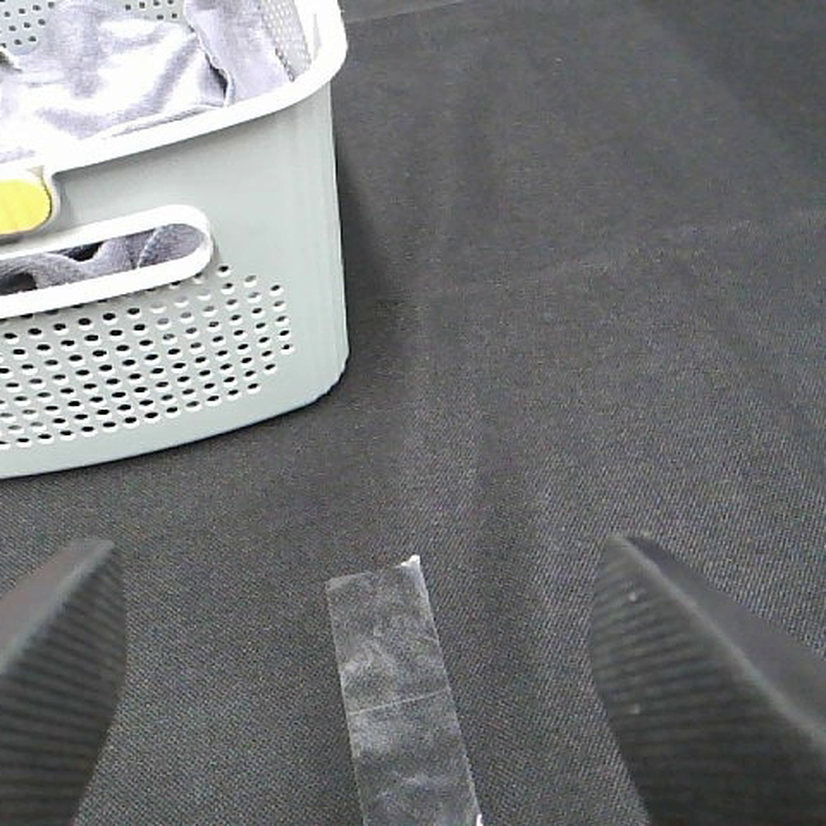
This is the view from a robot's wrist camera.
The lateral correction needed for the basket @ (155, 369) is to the left.
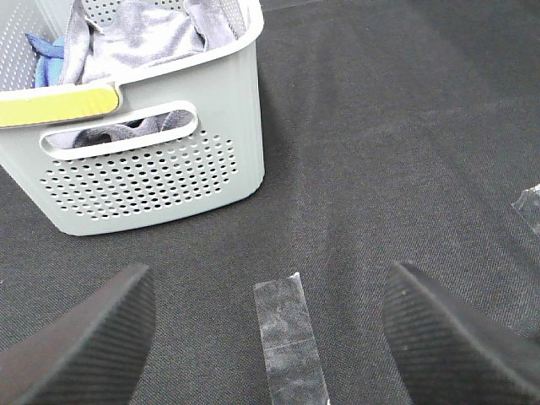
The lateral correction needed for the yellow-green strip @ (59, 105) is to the left.
